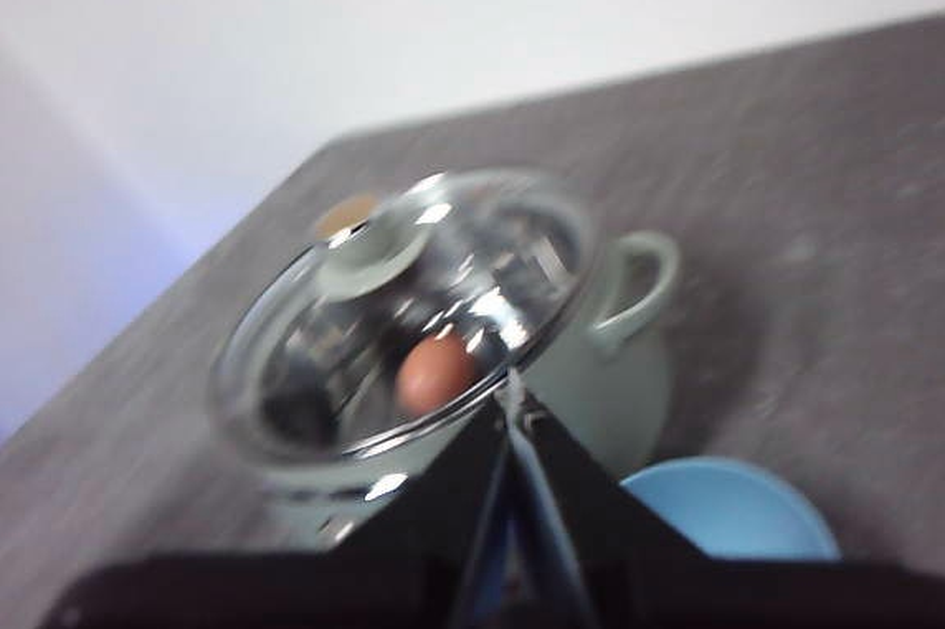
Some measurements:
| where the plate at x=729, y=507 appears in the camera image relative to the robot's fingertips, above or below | Below. |
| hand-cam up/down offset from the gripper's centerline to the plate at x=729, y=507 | Down by 15.6 centimetres. |
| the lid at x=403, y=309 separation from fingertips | 38.7 centimetres. |
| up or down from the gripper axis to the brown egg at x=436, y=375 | Down. |
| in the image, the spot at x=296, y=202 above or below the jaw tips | Above. |
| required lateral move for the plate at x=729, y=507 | Right. |
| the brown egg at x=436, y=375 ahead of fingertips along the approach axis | 27.2 centimetres. |
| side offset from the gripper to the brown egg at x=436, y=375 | Left by 4.5 centimetres. |
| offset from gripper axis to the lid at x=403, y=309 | Left by 7.5 centimetres, down by 14.1 centimetres. |
